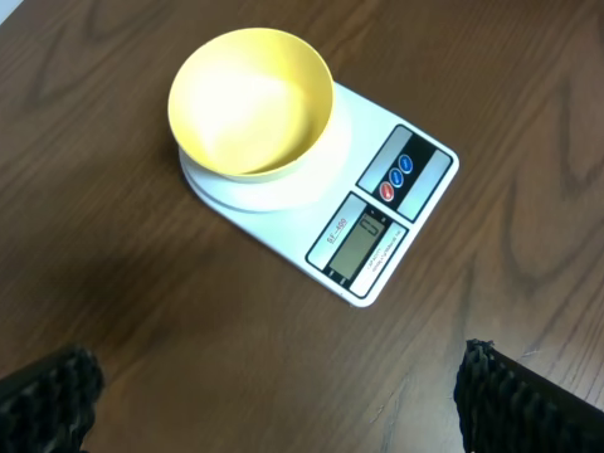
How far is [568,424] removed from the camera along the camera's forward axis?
2.70 inches

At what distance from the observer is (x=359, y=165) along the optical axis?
0.336m

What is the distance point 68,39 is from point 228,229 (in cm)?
27.8

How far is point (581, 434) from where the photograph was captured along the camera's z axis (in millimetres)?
65

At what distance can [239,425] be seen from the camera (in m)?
0.299

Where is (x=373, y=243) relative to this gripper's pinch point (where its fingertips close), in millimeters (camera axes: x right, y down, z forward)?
(60, -21, 225)

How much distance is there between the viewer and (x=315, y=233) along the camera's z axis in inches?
12.58

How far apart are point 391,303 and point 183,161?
20.5 cm

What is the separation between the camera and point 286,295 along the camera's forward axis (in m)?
0.327

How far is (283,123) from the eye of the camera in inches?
12.89

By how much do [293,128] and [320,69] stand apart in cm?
5.0

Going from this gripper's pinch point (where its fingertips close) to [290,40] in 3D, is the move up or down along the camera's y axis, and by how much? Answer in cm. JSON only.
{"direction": "up", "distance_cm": 17.1}

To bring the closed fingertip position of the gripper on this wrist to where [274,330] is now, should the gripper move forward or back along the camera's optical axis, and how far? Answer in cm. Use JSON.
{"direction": "forward", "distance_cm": 22.4}

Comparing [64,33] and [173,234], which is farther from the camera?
[64,33]

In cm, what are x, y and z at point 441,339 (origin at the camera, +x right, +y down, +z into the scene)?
(10.5, 8.5, 31.4)

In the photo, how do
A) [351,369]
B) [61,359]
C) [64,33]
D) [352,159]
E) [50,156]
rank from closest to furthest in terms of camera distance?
[61,359] < [351,369] < [352,159] < [50,156] < [64,33]

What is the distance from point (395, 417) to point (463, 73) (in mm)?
304

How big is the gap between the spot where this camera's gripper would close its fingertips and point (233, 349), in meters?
0.234

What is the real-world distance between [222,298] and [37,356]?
0.158m

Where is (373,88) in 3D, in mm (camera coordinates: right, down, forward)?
(65, -128, 382)

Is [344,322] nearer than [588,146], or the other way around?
[344,322]

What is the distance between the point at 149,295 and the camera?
331mm

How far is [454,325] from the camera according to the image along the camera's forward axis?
31.7 cm

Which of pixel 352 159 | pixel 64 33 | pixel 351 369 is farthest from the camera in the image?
pixel 64 33

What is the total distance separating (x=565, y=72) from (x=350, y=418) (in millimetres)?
357

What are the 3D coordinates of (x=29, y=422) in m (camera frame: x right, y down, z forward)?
(-0.052, 0.037, 0.074)

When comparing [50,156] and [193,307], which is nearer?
[193,307]
